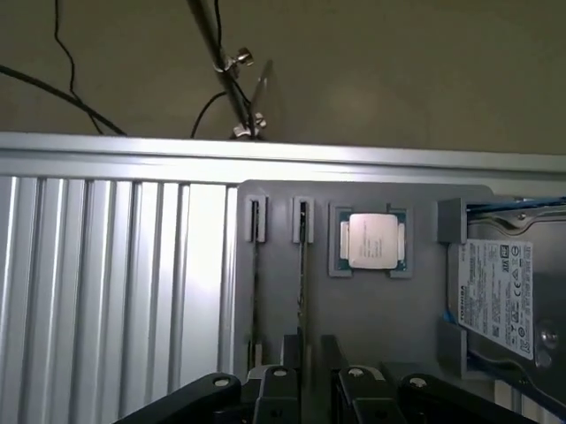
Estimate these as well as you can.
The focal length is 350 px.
Is the separation between the edge-on ram located at (302, 283) and the camera under 0.2 m?
a) No
b) Yes
a

Estimate the true distance between the point at (174, 389) and the grey tray located at (389, 323).
a) 0.183 m
b) 0.102 m
a

Give the range difference of the point at (348, 55) relative to the point at (174, 389).
a) 0.468 m
b) 0.922 m
b

So how much further back is the point at (199, 105) than the grey tray located at (389, 323), then?
a) 0.899 m
b) 0.620 m
a

Could you work out the distance between the edge-on ram located at (302, 283) and the point at (140, 379)?
a) 0.036 m
b) 0.058 m
c) 0.156 m
d) 0.095 m
c

What is the distance between the point at (527, 208) and the point at (348, 55), measured point to point?
a) 2.252 m
b) 1.164 m
c) 0.602 m
b

